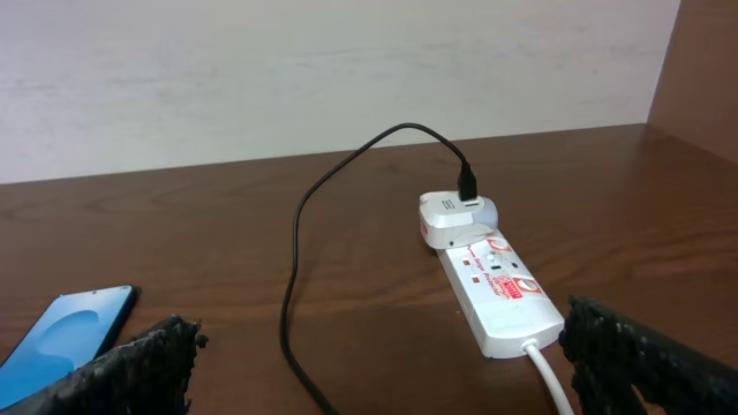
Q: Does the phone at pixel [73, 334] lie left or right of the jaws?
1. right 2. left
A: 2.
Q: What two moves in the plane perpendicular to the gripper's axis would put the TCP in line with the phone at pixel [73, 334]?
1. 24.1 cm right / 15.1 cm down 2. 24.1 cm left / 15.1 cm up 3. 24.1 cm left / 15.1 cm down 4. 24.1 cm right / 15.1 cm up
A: 3.
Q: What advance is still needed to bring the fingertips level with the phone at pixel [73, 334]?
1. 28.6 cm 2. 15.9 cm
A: 2.
